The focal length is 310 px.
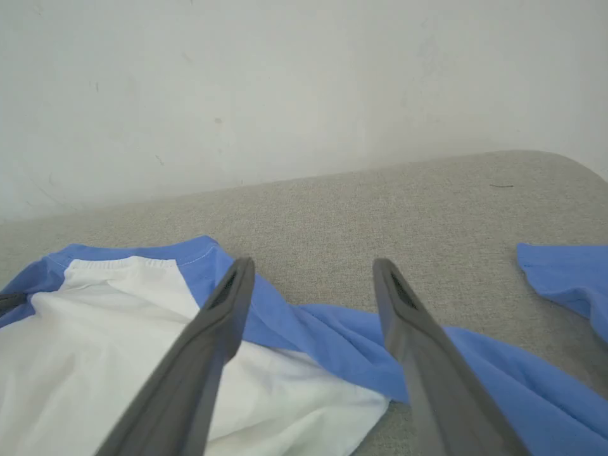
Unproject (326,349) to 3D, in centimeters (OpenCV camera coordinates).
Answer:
(1.4, 7.4, 18.8)

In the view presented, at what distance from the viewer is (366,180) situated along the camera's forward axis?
14.03 inches

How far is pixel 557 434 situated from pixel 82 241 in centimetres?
44.6

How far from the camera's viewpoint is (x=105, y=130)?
49.5 cm

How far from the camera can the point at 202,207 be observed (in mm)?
372

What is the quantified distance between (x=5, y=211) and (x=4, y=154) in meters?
0.171

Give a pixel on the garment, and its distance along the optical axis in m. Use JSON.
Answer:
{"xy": [70, 354], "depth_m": 0.236}

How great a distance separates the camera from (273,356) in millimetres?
197

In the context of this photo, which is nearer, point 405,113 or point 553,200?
point 553,200

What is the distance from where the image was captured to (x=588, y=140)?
447 millimetres

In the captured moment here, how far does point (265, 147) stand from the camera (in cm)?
49.7

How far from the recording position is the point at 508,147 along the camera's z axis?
18.33 inches

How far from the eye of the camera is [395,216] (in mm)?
293

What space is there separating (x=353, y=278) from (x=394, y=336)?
0.522 ft

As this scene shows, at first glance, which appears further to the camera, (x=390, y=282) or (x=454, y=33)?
(x=454, y=33)

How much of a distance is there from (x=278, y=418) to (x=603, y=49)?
547mm

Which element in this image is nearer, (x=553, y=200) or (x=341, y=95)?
(x=553, y=200)

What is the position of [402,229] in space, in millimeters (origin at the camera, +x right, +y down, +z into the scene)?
(89, 2, 278)
